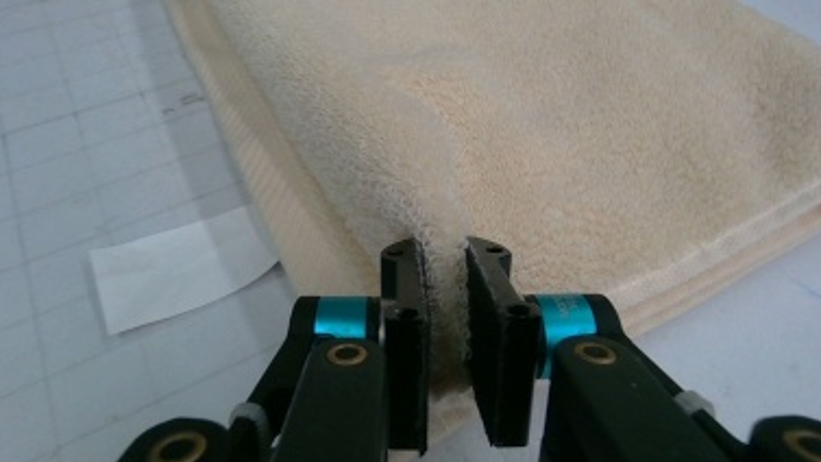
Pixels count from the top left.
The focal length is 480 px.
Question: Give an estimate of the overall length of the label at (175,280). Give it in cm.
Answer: 4.9

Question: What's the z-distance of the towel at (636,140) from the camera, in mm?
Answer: 152

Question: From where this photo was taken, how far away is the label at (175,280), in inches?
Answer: 5.4

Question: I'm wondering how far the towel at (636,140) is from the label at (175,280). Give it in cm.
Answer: 14.9

